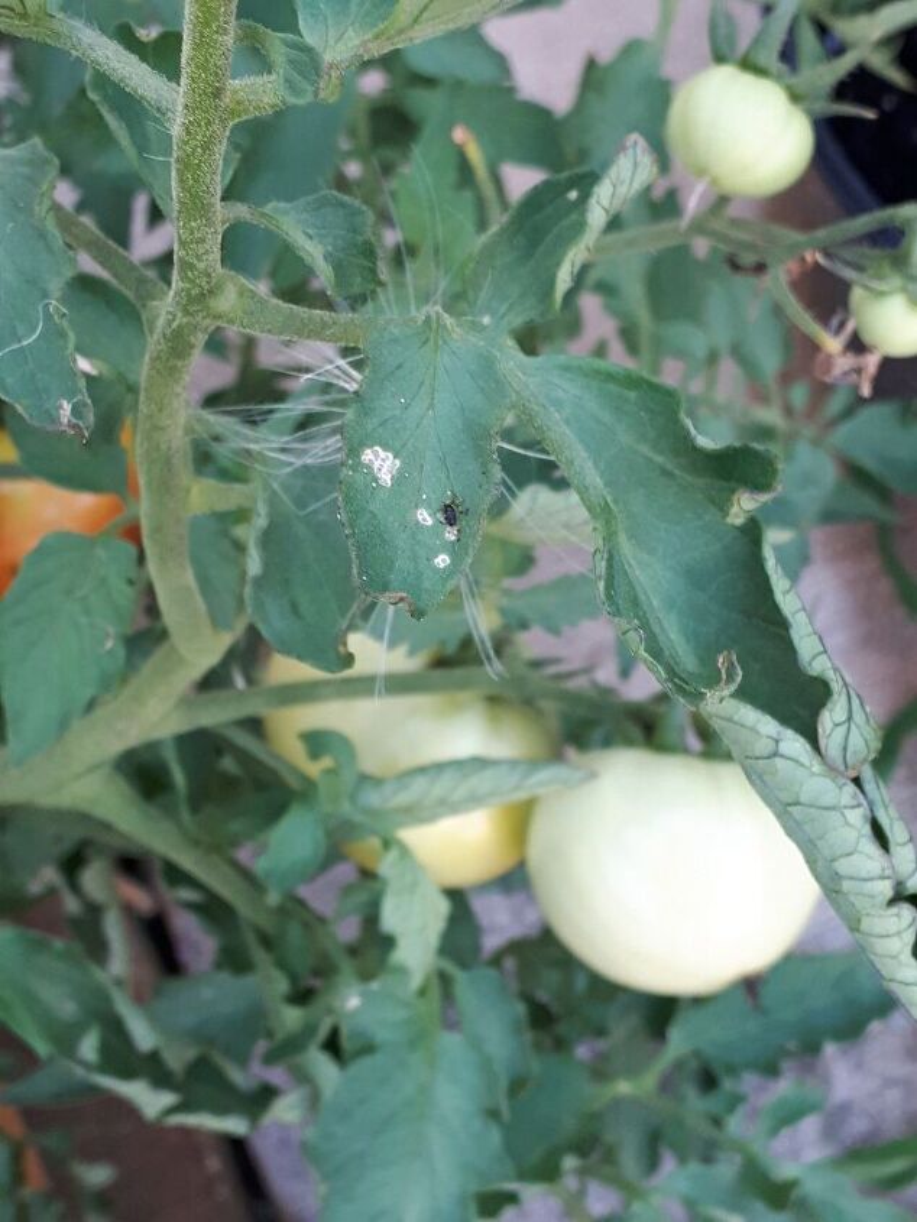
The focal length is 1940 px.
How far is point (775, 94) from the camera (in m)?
0.368
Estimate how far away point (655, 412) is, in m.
0.269
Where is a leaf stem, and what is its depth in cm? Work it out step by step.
Pixel: (394, 684)
Endpoints: (155, 728), (650, 706)
Size in pixels = sqrt((650 - 155)^2 + (728 - 706)^2) = 495 px
Physical size ≈ 9.8 cm
Distance = focal length * physical size / size in pixels = 1940 * 9.8 / 495 = 38.4 cm
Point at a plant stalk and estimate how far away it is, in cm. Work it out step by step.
Pixel: (165, 843)
Endpoints: (75, 783), (275, 916)
Size in pixels = sqrt((275 - 75)^2 + (916 - 783)^2) = 240 px
Physical size ≈ 5.0 cm
Distance = focal length * physical size / size in pixels = 1940 * 5.0 / 240 = 40.4 cm
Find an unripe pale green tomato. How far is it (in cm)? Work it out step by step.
Pixel: (667, 872)
Endpoints: (531, 820), (803, 924)
Size in pixels = sqrt((803 - 531)^2 + (924 - 820)^2) = 291 px
Physical size ≈ 6.3 cm
Distance = focal length * physical size / size in pixels = 1940 * 6.3 / 291 = 42.0 cm
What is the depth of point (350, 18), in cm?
23.9
